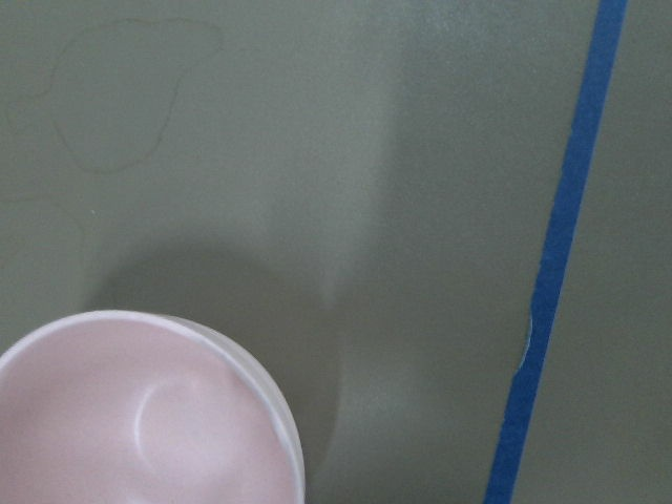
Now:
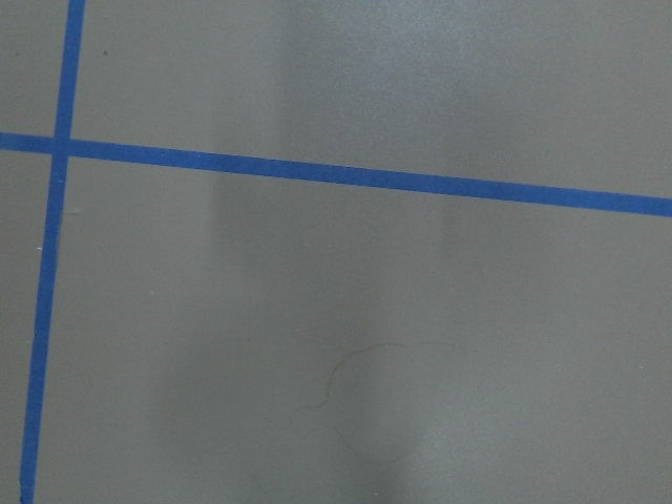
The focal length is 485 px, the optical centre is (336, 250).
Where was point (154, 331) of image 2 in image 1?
out of view
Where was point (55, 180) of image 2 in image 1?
out of view
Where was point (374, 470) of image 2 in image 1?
[96, 184]
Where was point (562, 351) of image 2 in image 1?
[347, 37]
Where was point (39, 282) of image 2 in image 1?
out of view
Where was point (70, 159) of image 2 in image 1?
out of view
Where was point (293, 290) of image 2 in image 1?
out of view
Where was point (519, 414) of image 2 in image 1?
[282, 120]
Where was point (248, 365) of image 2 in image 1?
out of view
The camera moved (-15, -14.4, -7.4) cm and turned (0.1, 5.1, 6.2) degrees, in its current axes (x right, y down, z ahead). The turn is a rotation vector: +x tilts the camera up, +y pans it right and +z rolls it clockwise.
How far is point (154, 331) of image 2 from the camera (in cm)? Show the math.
Same point in image 1: out of view, so can't triangulate
Estimated depth ~ 28.4 cm
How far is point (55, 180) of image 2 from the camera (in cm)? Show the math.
Same point in image 1: out of view, so can't triangulate
Estimated depth ~ 28.5 cm
